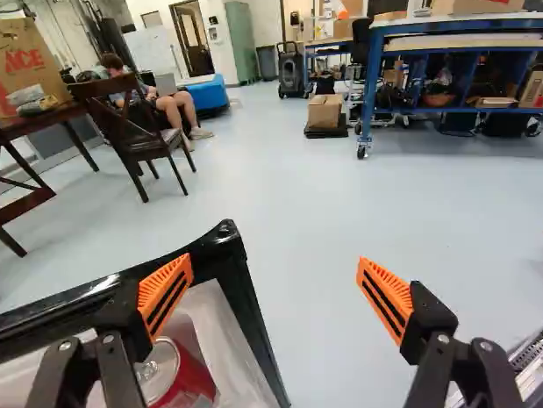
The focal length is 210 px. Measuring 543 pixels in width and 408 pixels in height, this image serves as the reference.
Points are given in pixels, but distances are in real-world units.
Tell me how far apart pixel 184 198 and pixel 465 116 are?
297.0 centimetres

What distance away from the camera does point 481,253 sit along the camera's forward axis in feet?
3.457

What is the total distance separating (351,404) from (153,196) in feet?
6.398

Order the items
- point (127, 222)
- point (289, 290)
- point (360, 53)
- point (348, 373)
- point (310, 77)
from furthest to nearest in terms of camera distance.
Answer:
point (310, 77), point (360, 53), point (127, 222), point (289, 290), point (348, 373)

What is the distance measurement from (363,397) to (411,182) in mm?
1492

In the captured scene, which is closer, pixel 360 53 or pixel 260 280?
pixel 260 280

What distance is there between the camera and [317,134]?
2561 millimetres

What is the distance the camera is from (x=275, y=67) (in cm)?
682.0

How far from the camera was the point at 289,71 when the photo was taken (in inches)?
160.97

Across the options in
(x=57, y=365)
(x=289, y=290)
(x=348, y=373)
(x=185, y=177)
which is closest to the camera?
(x=57, y=365)

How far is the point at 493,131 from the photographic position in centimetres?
206.0

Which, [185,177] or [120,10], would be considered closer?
[185,177]

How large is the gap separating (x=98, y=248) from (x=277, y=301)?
1.289 metres

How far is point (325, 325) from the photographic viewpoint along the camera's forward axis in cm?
86.2

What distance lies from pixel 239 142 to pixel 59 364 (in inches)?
110.71

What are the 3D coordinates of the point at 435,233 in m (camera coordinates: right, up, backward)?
(0.969, -0.177, -1.196)

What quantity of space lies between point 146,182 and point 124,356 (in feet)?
7.854

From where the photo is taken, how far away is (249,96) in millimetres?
5188

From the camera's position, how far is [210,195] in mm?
1803

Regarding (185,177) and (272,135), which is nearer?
(185,177)

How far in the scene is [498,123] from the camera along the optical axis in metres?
2.007

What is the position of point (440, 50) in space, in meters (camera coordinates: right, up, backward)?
(1.206, 1.094, -1.470)

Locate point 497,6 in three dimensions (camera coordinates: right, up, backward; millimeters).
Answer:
(1410, 1236, -1217)
